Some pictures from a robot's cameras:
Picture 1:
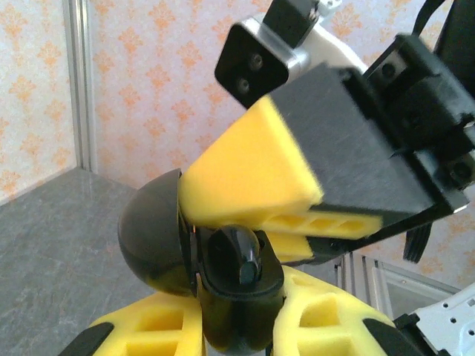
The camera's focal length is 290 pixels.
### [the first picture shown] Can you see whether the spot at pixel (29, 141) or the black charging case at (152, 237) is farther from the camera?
the spot at pixel (29, 141)

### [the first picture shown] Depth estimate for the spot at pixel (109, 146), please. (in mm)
783 mm

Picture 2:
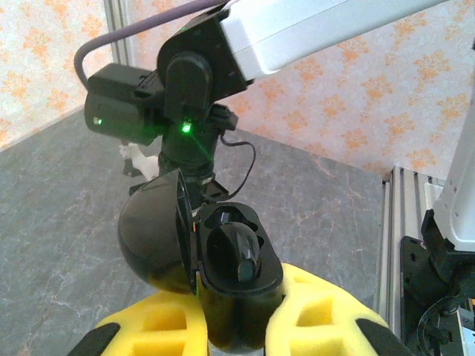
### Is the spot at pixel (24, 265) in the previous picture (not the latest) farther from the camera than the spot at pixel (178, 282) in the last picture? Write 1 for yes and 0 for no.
1

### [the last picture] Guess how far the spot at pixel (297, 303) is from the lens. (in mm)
65 mm

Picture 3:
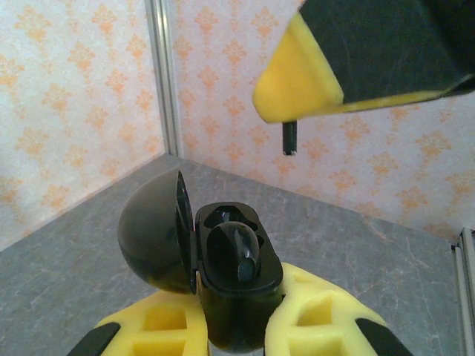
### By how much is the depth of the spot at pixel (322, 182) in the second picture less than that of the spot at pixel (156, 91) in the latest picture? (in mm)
175 mm

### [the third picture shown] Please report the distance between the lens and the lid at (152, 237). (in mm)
62 mm

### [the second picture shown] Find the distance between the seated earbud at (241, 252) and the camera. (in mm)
65 mm

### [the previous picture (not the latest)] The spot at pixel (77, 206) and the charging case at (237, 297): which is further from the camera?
the spot at pixel (77, 206)

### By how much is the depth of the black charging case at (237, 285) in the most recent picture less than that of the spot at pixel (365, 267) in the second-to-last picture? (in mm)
385 mm

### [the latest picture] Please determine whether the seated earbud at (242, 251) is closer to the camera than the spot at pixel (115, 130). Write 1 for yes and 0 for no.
1

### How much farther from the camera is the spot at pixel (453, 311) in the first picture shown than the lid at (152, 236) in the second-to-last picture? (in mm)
277 mm

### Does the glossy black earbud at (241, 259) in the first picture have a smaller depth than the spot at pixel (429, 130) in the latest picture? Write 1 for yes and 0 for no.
1

